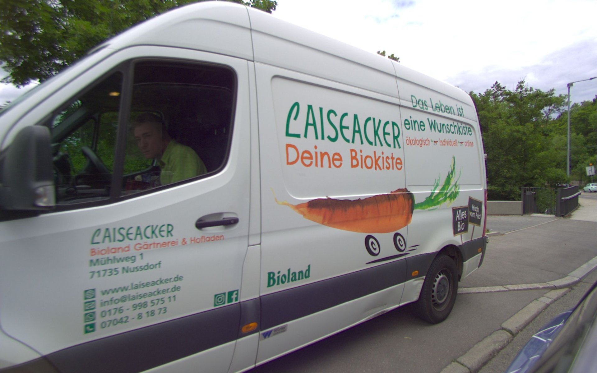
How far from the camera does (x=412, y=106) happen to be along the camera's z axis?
2.95 metres

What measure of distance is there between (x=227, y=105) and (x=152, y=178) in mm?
568

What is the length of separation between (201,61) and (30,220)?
1.02m

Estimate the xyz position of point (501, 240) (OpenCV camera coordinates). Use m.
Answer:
(5.18, 1.40, 7.72)

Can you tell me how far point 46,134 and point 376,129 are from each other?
7.13 ft

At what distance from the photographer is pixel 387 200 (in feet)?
8.48

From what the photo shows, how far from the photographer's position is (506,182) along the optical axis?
807 inches

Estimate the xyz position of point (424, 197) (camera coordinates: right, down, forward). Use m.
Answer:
(1.24, 0.14, 2.95)

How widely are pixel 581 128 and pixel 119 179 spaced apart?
103m

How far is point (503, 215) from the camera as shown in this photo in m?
14.4

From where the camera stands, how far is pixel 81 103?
1.40 metres

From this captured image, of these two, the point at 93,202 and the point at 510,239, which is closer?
the point at 93,202

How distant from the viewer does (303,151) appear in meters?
1.98

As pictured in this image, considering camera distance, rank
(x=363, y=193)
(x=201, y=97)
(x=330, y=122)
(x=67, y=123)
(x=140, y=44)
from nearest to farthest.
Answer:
1. (x=67, y=123)
2. (x=140, y=44)
3. (x=201, y=97)
4. (x=330, y=122)
5. (x=363, y=193)

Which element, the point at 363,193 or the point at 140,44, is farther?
the point at 363,193

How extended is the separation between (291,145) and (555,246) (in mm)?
8490

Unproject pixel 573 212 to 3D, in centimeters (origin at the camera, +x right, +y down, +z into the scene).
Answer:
(1395, 143, 1544)

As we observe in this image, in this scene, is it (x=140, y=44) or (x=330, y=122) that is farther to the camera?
(x=330, y=122)

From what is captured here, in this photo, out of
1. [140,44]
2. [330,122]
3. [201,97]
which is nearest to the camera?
[140,44]

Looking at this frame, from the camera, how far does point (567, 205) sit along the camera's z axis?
48.2 feet

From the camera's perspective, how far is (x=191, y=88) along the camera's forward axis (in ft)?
5.72

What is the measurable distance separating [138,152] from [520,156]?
2590cm

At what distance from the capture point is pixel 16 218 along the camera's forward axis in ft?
3.83
